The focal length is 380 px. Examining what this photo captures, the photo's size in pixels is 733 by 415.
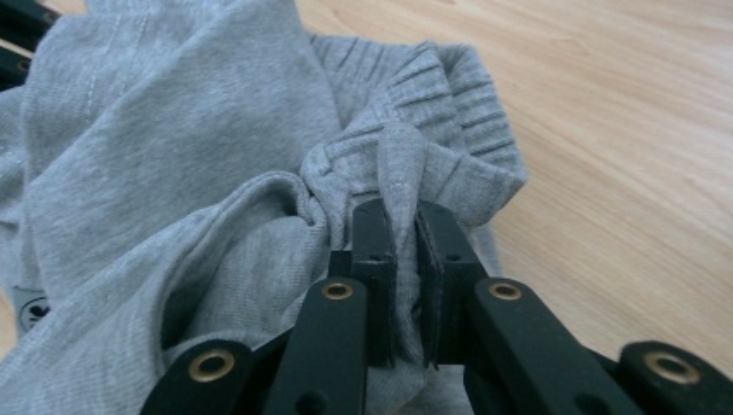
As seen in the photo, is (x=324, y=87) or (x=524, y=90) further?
(x=524, y=90)

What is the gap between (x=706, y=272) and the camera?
0.147 meters

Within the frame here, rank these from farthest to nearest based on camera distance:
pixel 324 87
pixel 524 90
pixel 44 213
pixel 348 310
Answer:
1. pixel 524 90
2. pixel 324 87
3. pixel 44 213
4. pixel 348 310

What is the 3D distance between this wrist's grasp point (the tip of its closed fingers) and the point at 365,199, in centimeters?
1.7

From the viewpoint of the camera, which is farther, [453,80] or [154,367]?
[453,80]

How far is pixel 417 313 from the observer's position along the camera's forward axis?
8.9 cm

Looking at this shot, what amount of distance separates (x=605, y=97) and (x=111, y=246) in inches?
8.88

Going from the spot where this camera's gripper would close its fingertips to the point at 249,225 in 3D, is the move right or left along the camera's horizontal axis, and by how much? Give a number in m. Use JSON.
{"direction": "left", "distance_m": 0.046}

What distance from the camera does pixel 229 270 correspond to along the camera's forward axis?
10.8 cm

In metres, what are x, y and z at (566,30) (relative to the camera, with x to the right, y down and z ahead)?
(0.118, -0.104, 0.219)

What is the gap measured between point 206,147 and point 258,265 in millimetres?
50

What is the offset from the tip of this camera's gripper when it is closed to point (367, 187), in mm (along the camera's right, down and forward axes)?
(-8, -13, 14)

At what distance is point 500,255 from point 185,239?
0.115 metres

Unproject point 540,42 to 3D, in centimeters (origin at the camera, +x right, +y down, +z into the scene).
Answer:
(10.0, -9.5, 21.4)

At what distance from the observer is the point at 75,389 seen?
0.247 ft

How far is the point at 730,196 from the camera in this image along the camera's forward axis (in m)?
0.163

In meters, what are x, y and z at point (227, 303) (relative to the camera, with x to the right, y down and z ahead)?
(-0.037, 0.026, 0.102)

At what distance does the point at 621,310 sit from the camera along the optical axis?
141 mm

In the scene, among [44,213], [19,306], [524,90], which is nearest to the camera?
[44,213]

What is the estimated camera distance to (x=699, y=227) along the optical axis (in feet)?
0.514

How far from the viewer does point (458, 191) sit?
0.127m

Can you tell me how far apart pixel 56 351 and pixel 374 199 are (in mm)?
85

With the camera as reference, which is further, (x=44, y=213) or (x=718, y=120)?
(x=718, y=120)

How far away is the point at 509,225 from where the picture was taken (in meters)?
0.158

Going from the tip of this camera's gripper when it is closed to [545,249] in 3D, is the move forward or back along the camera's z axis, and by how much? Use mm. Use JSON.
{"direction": "forward", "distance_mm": 41}

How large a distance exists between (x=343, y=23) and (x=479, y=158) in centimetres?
13.6
